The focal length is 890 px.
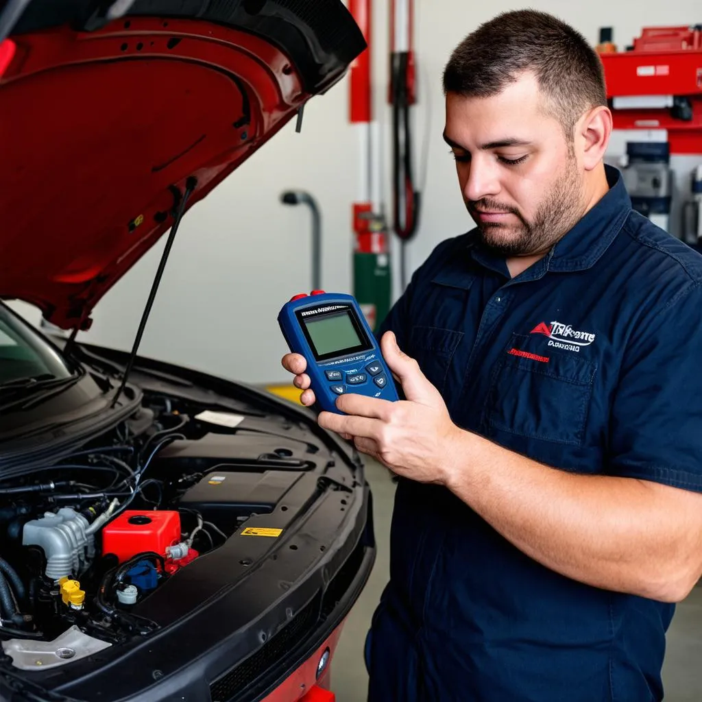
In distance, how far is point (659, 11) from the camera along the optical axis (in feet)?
14.9

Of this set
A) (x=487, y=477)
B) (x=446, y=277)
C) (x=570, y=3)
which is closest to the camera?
(x=487, y=477)

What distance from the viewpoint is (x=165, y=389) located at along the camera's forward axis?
268 cm

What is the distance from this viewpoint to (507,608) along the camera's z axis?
137 cm

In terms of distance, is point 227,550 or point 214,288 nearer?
point 227,550

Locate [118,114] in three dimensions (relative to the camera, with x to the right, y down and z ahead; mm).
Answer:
(-428, -436, 1637)

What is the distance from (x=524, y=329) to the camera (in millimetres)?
1409

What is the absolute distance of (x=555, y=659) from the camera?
4.43 feet

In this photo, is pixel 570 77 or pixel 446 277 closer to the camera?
pixel 570 77

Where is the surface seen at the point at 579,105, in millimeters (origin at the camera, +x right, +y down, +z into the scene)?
(349, -375, 1355)

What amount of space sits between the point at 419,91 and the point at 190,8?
4.27 metres

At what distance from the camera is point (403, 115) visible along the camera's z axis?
538 centimetres

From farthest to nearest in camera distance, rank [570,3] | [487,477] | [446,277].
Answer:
[570,3], [446,277], [487,477]

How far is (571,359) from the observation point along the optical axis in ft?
4.36

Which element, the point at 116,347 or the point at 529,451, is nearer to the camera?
the point at 529,451

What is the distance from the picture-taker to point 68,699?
3.96ft

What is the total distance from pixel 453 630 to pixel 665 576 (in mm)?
362

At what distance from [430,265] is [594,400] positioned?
0.50 metres

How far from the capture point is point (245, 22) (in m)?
1.55

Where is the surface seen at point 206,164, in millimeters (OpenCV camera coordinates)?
(-322, -415, 1984)

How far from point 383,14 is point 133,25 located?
14.5 ft

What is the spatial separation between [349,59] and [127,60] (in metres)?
0.49

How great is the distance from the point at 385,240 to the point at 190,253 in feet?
4.00
